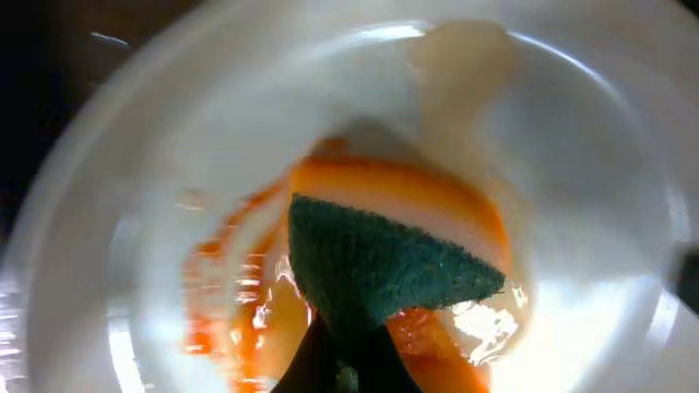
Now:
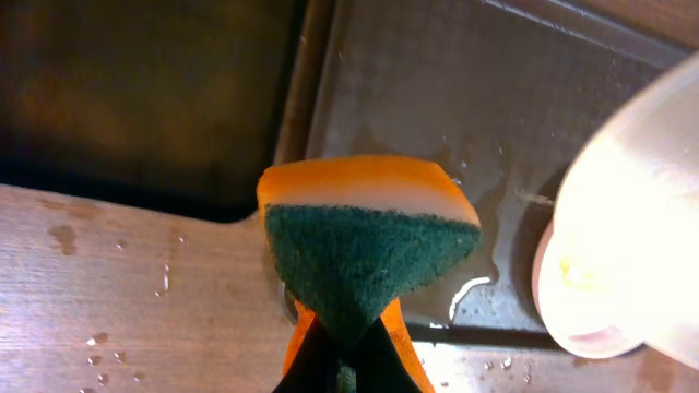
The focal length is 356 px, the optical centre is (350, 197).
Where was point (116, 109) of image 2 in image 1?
out of view
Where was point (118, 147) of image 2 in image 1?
out of view
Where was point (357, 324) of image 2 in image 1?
on the gripper
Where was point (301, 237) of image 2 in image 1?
on the gripper
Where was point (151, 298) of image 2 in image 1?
out of view
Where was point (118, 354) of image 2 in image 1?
out of view
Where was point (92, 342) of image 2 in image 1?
out of view
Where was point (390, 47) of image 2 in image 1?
out of view
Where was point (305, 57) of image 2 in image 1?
out of view
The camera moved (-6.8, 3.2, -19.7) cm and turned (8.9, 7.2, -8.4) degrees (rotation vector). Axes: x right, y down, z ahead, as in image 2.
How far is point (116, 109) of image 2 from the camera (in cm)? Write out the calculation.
Same point in image 1: out of view, so can't triangulate
Depth by eye ≈ 23.1 cm
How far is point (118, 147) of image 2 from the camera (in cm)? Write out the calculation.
Same point in image 1: out of view, so can't triangulate
Depth by eye ≈ 23.5 cm
